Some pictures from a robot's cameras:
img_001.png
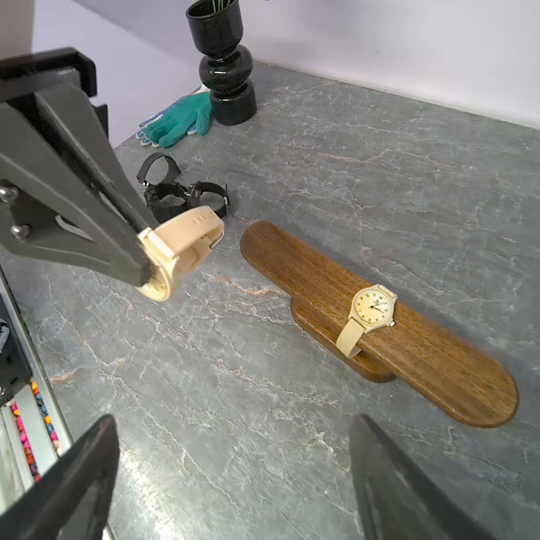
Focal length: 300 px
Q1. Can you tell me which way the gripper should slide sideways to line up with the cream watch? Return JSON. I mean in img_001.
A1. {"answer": "right"}

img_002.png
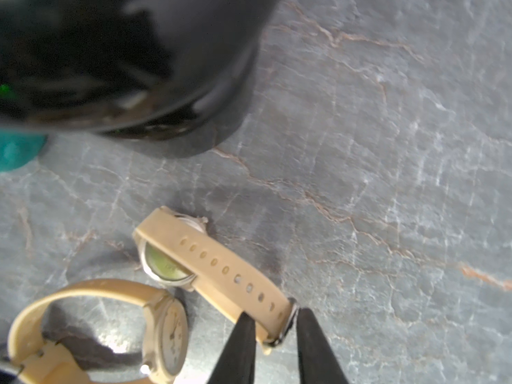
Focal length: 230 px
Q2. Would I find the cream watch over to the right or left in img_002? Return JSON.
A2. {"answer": "left"}

